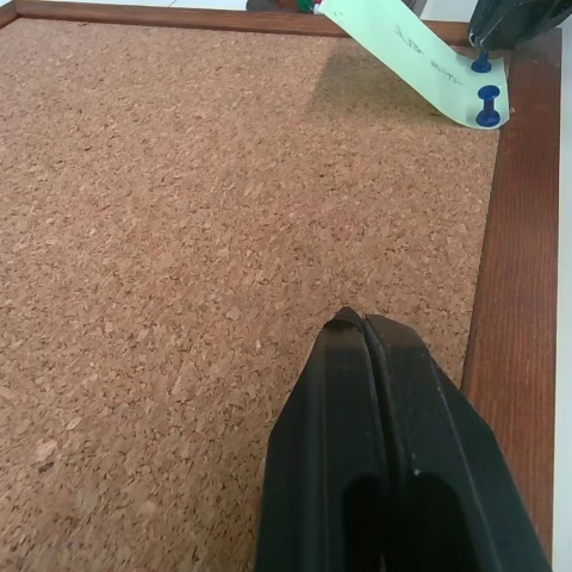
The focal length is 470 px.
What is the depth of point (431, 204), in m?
0.136
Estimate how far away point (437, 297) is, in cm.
11.4
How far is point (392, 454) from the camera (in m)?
0.061
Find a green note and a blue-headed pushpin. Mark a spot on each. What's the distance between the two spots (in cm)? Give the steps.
Green note: at (385, 26), depth ≈ 15.9 cm
Blue-headed pushpin: at (487, 118), depth ≈ 15.7 cm
Difference across the image ≈ 4.7 cm
Depth difference = 15.9 - 15.7 = 0.2 cm
Distance = √(difference across the image² + depth difference²) = √(4.7² + 0.2²) = 4.7 cm
